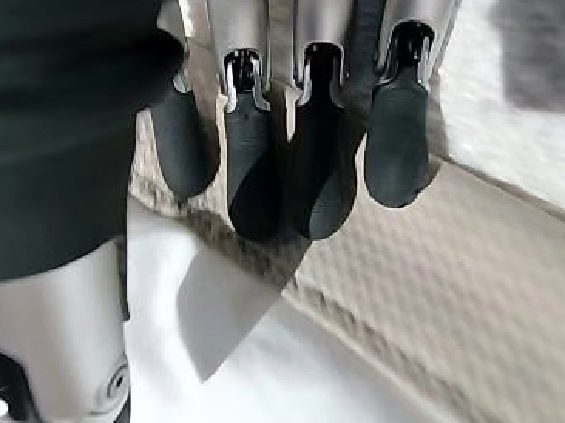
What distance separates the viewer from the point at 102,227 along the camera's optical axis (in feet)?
0.211

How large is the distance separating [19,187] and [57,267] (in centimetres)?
1.2

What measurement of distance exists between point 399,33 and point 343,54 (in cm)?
1.6

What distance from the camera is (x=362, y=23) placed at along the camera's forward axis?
0.406 feet

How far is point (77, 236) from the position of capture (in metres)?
0.062

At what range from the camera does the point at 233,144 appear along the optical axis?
0.486 ft

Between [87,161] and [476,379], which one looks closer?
[87,161]

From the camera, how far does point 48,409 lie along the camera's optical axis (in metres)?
0.068

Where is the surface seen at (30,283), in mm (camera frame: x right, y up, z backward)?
(-32, -9, -60)

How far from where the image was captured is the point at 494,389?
0.453 ft

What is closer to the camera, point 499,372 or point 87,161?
point 87,161

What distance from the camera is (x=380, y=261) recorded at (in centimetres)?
16.0

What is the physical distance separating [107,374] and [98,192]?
3.0 centimetres

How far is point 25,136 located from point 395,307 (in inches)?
5.00

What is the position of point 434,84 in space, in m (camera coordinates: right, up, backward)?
(0.042, 0.036, -0.140)

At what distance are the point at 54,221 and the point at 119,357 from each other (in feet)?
0.092

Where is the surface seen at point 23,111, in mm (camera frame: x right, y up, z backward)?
(-27, 10, -49)

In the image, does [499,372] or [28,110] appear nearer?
[28,110]

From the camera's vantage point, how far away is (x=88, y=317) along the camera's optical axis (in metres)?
0.068

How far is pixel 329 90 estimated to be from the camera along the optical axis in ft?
0.431
